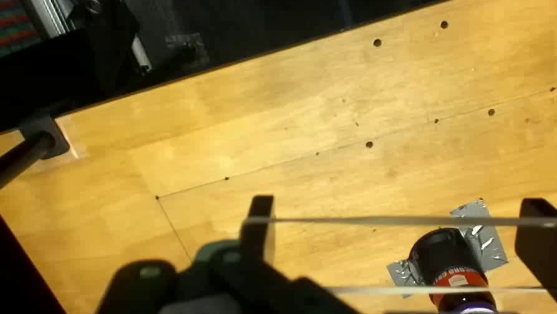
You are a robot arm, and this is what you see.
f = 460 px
Input: Tell me which of the surface at (81, 281) and the bottle near (461, 276) is more distant from the lens.
Output: the surface at (81, 281)
Input: Tell me which of the surface at (431, 295) and the surface at (320, 53) is more distant from the lens.
Output: the surface at (431, 295)
Input: Give me the direct distance from the surface at (119, 142) to the surface at (320, 53).
Output: Looks like 11.4 inches.
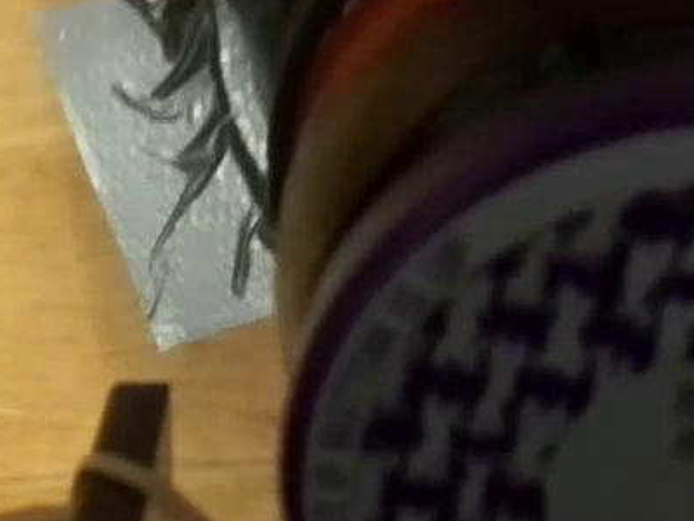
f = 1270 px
Input: Tell me which of the surface at (373, 160) and the surface at (124, 417) is more distant from the lens.
Output: the surface at (124, 417)
Input: Tell me which of the surface at (202, 197) and the surface at (637, 160) is more distant from the lens.
Output: the surface at (202, 197)
Input: Give me the direct distance from the surface at (54, 30) to the surface at (375, 158).
Output: Looks like 5.2 inches.
